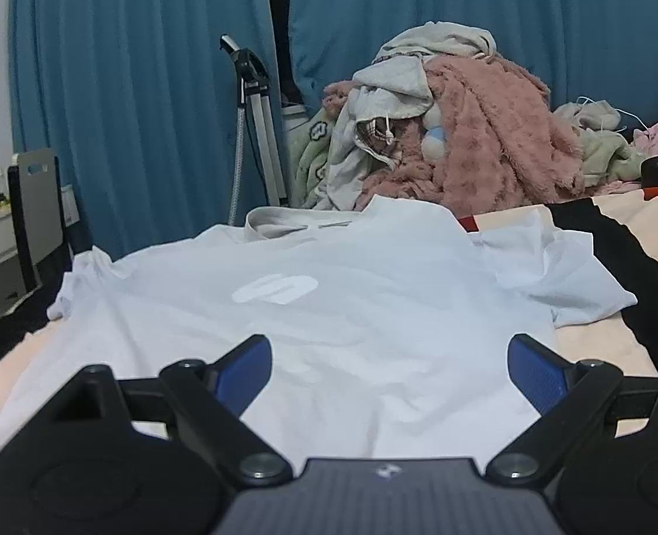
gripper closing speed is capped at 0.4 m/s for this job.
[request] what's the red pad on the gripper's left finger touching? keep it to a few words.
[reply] the pad is blue, not red
[request] Checking: how far is the white T-shirt at (325, 308) from my camera right now?
[reply] about 0.424 metres
[request] Estimate how far from the lens the collar at (291, 219) is.
[reply] about 0.620 metres
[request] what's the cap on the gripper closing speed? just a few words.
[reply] 0.4 m/s
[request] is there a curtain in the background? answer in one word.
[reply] yes
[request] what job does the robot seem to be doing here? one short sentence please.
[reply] it seems to be folding a shirt laid out on a bed.
